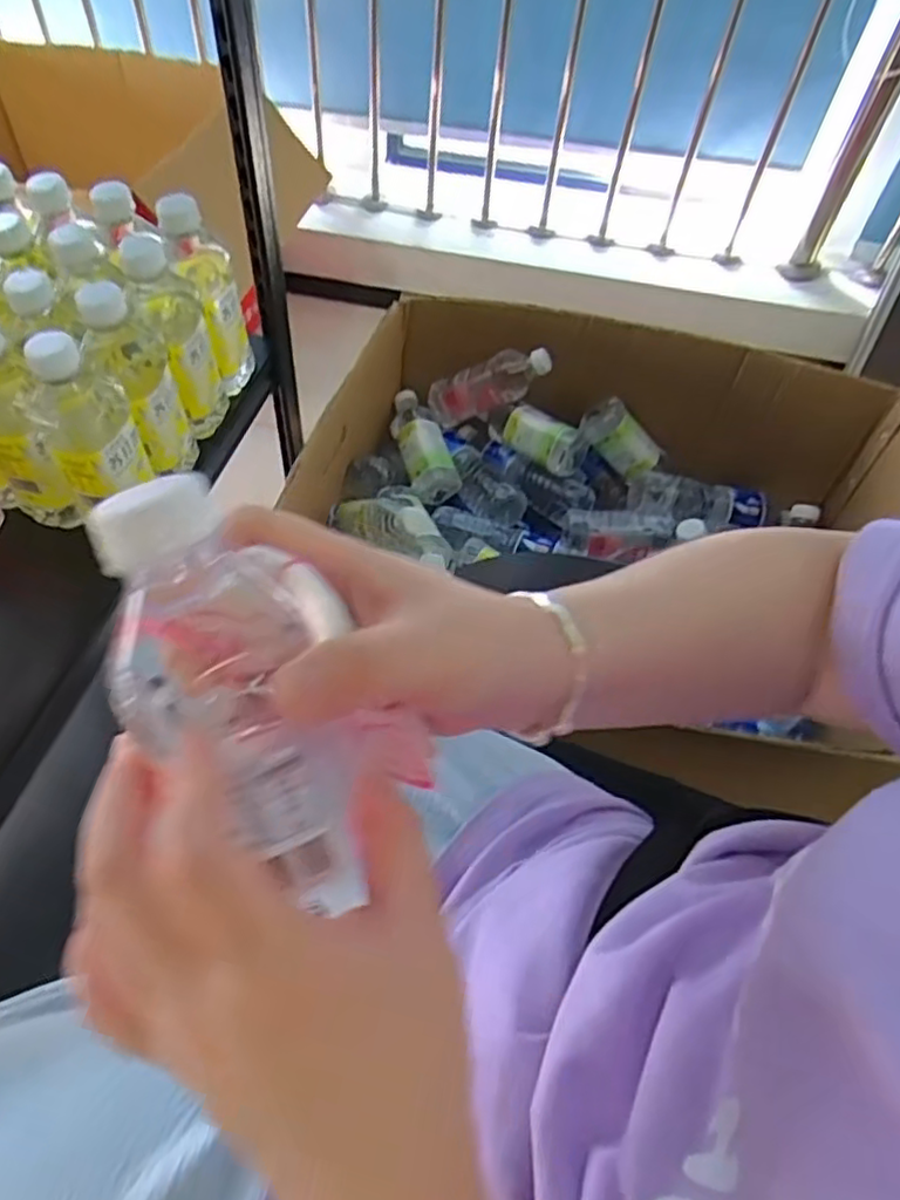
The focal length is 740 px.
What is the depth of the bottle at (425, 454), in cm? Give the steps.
Edges: (400, 391), (442, 504)
Real span ≈ 16.3 cm
Span in the image = sqrt((442 - 400)^2 + (504 - 391)^2) = 121 px
Depth = focal length * real span / span in the image = 740 * 16.3 / 121 = 99.7 cm
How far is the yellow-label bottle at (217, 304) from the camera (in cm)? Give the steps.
Edges: (168, 193), (248, 383)
Real span ≈ 17.3 cm
Span in the image = sqrt((248 - 168)^2 + (383 - 193)^2) = 206 px
Depth = focal length * real span / span in the image = 740 * 17.3 / 206 = 62.1 cm
